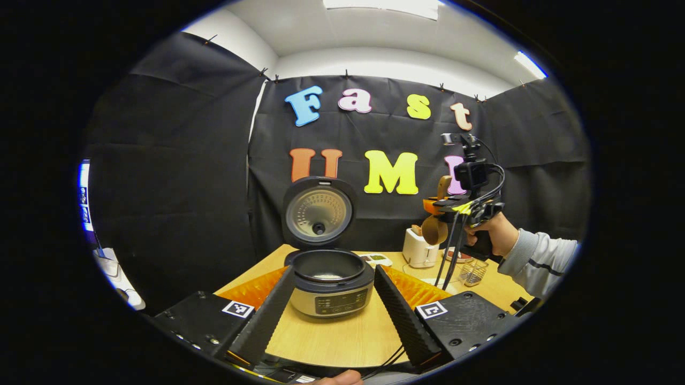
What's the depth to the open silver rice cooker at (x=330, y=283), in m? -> I'd say 0.31 m.
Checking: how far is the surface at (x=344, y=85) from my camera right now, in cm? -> Its depth is about 95 cm.
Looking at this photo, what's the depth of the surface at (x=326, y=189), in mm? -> 441 mm, roughly.
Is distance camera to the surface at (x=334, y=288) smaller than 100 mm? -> no
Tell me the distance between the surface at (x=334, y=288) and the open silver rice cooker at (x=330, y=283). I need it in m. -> Just about 0.02 m.
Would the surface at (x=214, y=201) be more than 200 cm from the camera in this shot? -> no
